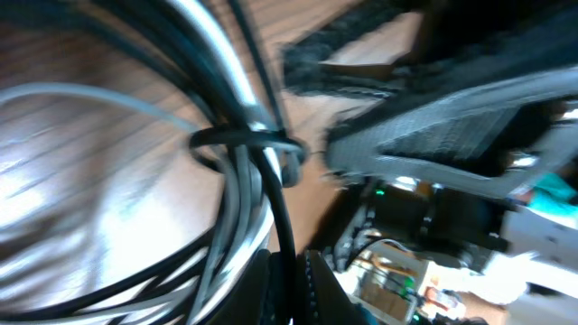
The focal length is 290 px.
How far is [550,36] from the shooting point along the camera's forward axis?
0.063m

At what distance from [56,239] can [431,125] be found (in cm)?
15.1

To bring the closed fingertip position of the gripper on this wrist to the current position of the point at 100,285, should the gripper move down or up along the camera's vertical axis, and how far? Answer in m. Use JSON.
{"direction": "down", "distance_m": 0.028}

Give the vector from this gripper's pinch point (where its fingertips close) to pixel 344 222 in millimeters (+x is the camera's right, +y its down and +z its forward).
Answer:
(64, 36, 252)

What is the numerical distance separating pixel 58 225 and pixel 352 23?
0.142 m

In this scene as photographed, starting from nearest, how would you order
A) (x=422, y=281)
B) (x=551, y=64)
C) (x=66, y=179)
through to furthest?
(x=551, y=64) < (x=66, y=179) < (x=422, y=281)

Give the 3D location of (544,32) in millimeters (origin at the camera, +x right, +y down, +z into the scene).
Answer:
(55, -28, 63)

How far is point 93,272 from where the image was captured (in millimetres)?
141

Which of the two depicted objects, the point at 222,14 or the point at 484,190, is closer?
the point at 484,190

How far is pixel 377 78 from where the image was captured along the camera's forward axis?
0.114 m

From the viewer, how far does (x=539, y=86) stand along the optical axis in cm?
6.5

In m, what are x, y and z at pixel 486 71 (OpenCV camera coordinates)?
(0.044, -0.021, 0.065)

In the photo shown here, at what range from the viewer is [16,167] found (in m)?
0.108

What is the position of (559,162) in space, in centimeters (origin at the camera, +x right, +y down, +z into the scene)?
(8.1, 0.0, 8.7)

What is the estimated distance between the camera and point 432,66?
7.0cm

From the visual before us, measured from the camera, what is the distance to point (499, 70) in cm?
6.4

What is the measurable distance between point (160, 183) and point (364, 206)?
269mm

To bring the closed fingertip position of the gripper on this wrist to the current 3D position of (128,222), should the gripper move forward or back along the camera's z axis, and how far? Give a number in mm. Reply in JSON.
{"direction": "forward", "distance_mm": 54}

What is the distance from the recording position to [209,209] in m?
0.193

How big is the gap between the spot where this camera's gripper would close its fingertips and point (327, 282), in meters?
0.027

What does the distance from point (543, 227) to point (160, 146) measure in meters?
0.346

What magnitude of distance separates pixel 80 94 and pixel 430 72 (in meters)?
0.128

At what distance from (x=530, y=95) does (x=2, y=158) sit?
0.163m

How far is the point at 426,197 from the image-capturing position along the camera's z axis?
0.347 meters

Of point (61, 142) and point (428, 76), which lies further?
point (61, 142)

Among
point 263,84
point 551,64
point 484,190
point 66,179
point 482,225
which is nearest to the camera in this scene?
point 551,64
